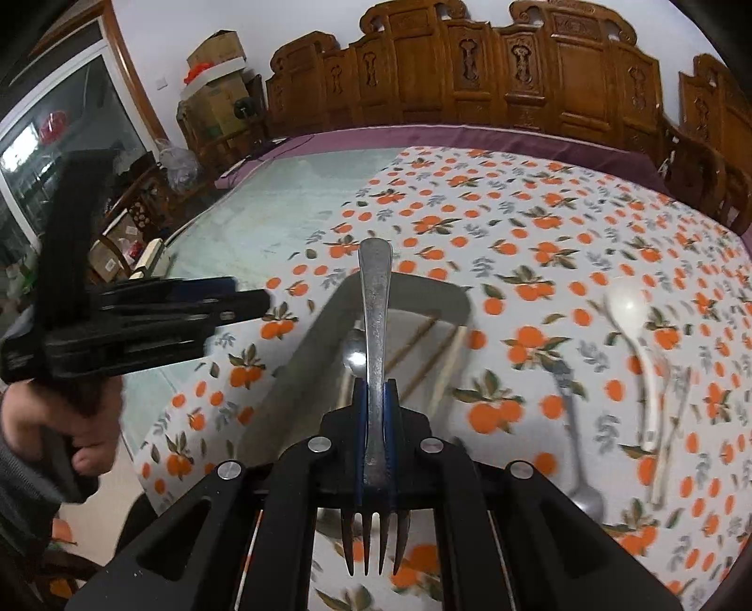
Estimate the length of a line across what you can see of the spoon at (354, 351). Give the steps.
Actual size ≈ 4.7 cm
Endpoints: (354, 328), (354, 376)
Size in pixels = 376 − 328 = 48 px
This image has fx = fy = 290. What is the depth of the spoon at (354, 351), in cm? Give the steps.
Depth = focal length × actual size / size in pixels = 290 × 4.7 / 48 = 28.4 cm
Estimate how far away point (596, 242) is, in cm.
28.6
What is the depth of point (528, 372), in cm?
22.1
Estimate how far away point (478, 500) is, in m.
0.057
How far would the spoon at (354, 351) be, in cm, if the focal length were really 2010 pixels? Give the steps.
Depth = focal length × actual size / size in pixels = 2010 × 4.7 / 48 = 196.8 cm
